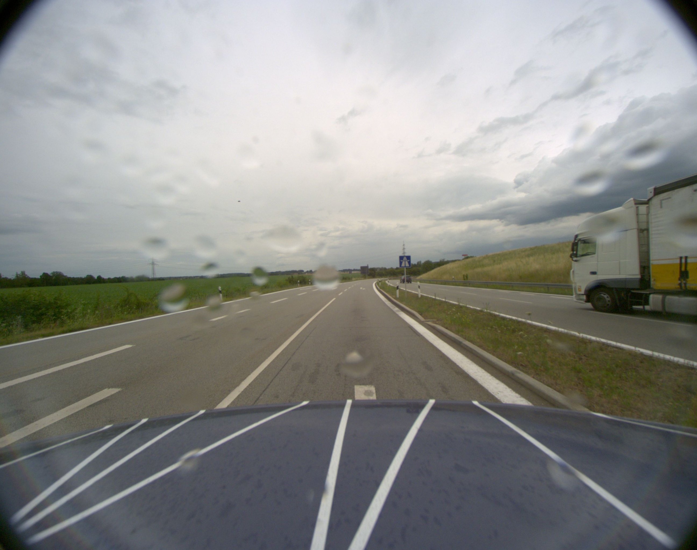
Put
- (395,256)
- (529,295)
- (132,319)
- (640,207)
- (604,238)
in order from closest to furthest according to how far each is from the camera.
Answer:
(640,207) < (604,238) < (132,319) < (395,256) < (529,295)

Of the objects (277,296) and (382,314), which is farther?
(277,296)

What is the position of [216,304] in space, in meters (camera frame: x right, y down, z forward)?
(-8.59, 1.73, 15.73)

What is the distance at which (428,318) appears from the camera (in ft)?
29.0

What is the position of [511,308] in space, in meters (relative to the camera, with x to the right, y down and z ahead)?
(7.30, 1.42, 11.09)

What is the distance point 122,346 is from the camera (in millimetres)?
6029

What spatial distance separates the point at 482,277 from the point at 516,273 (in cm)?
610

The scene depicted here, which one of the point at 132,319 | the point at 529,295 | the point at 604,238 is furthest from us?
the point at 529,295

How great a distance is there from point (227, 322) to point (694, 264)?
46.1 ft

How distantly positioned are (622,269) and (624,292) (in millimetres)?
1166

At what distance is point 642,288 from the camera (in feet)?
25.5

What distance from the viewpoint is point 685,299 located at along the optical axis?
22.4ft

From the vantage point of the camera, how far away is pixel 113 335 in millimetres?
7666

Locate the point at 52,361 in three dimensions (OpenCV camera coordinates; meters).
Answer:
(-6.35, 1.78, 5.22)

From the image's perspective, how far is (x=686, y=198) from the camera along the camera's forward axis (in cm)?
668

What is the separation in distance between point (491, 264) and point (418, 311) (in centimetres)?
4160

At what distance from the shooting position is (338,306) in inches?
522

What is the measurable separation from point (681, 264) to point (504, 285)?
2254 cm

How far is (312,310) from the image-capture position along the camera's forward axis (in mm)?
11941

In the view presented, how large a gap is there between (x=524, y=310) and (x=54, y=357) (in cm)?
1518

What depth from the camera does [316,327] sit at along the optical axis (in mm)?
7947

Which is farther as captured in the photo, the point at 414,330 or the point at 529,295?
the point at 529,295
